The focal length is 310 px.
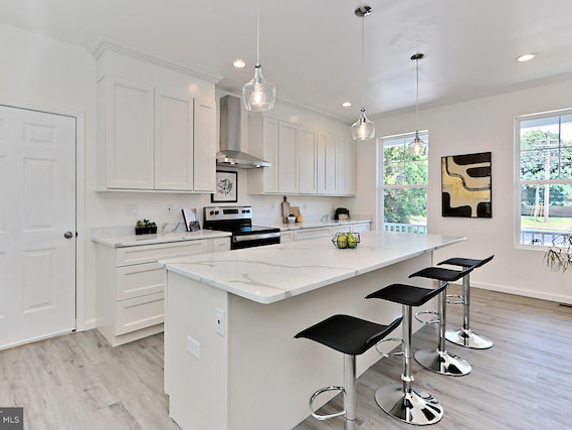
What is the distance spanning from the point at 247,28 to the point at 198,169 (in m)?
1.54

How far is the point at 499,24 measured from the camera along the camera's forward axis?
2.67 metres

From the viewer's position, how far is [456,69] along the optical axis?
11.8ft

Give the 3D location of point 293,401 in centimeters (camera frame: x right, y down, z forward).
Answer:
(4, 105, 174)

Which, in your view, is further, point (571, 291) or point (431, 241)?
point (571, 291)

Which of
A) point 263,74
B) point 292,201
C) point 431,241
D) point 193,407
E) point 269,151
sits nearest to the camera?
point 193,407

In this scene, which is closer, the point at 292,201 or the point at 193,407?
the point at 193,407

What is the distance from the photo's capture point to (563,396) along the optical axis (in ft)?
6.88

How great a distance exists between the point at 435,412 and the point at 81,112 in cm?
381

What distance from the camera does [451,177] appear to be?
4923mm

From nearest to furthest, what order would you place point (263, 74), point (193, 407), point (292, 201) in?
point (193, 407), point (263, 74), point (292, 201)

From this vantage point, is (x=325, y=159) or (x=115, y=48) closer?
(x=115, y=48)

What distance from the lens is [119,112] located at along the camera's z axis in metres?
2.90

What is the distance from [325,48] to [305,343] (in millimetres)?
2694

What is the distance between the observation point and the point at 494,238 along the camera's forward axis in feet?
15.0

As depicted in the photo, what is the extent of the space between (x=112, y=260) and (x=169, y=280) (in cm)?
124

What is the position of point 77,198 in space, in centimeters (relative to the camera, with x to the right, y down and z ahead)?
(-204, -16, 296)

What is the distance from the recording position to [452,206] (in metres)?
4.94

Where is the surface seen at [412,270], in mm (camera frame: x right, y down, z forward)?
(1217, 533, 3024)

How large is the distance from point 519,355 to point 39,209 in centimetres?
437

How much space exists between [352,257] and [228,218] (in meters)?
2.38

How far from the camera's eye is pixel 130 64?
117 inches

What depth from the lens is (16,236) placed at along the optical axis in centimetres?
264
